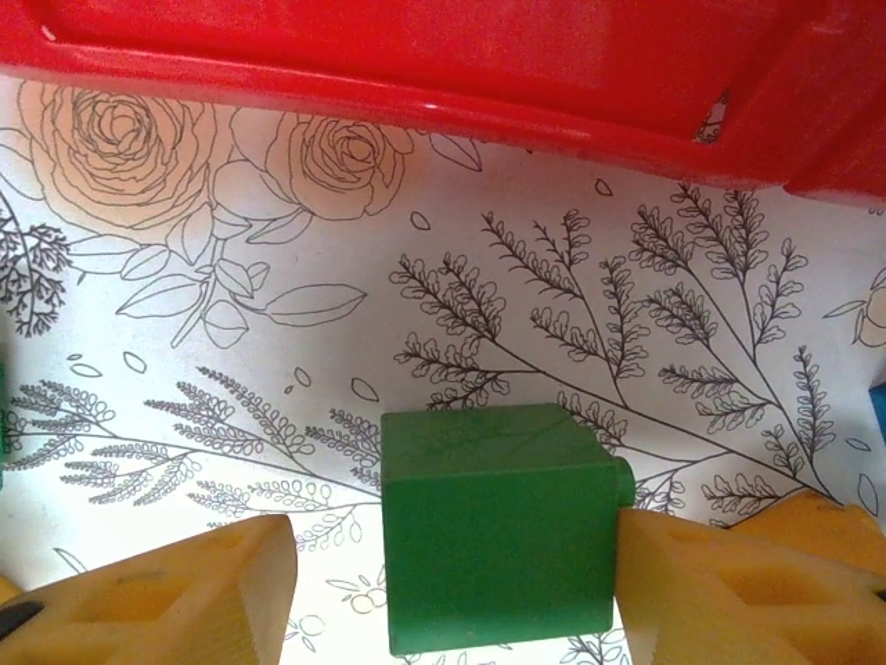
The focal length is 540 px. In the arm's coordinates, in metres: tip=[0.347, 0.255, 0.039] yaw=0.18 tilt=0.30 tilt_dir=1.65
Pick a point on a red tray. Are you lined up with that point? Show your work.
Red tray: pixel (616, 82)
Spot straight below the gripper: (453, 538)
Offset right in the picture ≈ 0.022 m
Offset up in the picture ≈ 0.071 m
Picture right, in the arm's axes = (cos(yaw), sin(yaw)) = (cos(0.18), sin(0.18)) = (0.984, 0.179)
Picture up, in the arm's axes = (-sin(yaw), cos(yaw)) = (-0.179, 0.984)
Move = offset right × picture right + offset up × picture up = 0.022 × (0.984, 0.179) + 0.071 × (-0.179, 0.984) = (0.009, 0.074) m
New position = tip + move = (0.347, 0.255) + (0.009, 0.074) = (0.356, 0.329) m
Distance to move = √(0.009² + 0.074²) = 0.075 m
Lined up (within 0.02 m)? 0.075 ≥ 0.02, so no
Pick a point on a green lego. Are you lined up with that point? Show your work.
Green lego: pixel (503, 499)
Spot straight below the gripper: (453, 538)
Offset right in the picture ≈ 0.009 m
Offset up in the picture ≈ 0.009 m
Picture right, in the arm's axes = (cos(yaw), sin(yaw)) = (cos(0.18), sin(0.18)) = (0.984, 0.179)
Picture up, in the arm's axes = (-sin(yaw), cos(yaw)) = (-0.179, 0.984)
Move = offset right × picture right + offset up × picture up = 0.009 × (0.984, 0.179) + 0.009 × (-0.179, 0.984) = (0.007, 0.010) m
New position = tip + move = (0.347, 0.255) + (0.007, 0.010) = (0.354, 0.265) m
Distance to move = √(0.007² + 0.010²) = 0.012 m
Lined up (within 0.02 m)? 0.012 < 0.02, so yes
